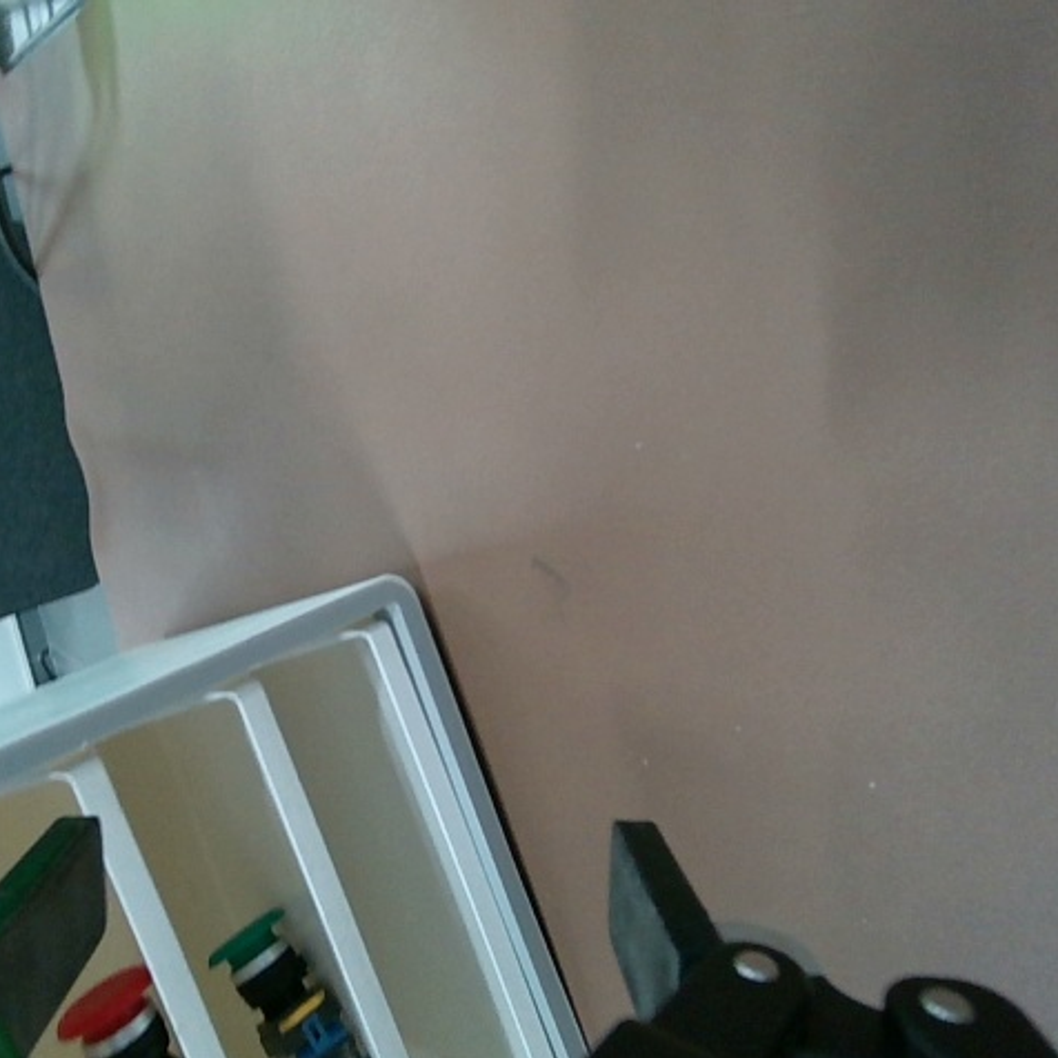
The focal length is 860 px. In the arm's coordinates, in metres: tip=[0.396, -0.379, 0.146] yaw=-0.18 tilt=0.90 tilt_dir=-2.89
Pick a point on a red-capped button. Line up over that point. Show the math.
Red-capped button: pixel (107, 1007)
Going straight down, the gripper lands at: (763, 603)
Offset right in the image ≈ -0.142 m
Offset up in the image ≈ -0.163 m
Image right, in the arm's axes = (cos(yaw), sin(yaw)) = (cos(-0.18), sin(-0.18)) = (0.984, -0.179)
Image up, in the arm's axes = (-sin(yaw), cos(yaw)) = (0.179, 0.984)
Move = offset right × image right + offset up × image up = -0.142 × (0.984, -0.179) + (-0.163) × (0.179, 0.984) = (-0.169, -0.135) m
Goal = tip + move = (0.396, -0.379) + (-0.169, -0.135) = (0.227, -0.514) m
Distance to move = √((-0.169)² + (-0.135)²) = 0.216 m
Already lined up (within 0.02 m)? 0.216 ≥ 0.02, so no
